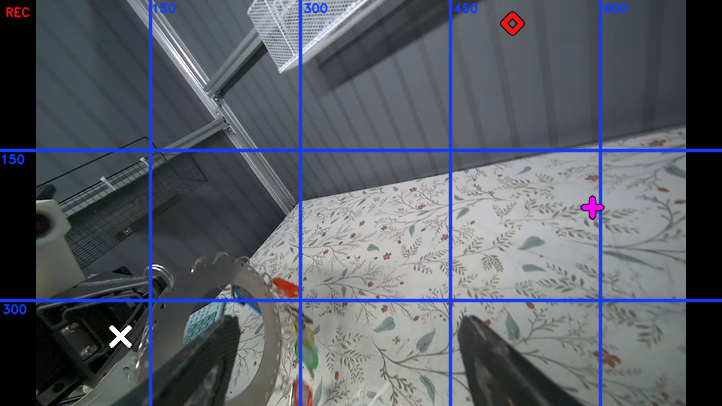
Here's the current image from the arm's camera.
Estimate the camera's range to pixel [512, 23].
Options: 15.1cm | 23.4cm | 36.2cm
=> 36.2cm
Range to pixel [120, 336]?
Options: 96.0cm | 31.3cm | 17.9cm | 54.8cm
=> 17.9cm
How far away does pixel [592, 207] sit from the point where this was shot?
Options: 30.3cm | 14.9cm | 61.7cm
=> 30.3cm
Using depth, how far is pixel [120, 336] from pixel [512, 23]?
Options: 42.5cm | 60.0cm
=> 60.0cm
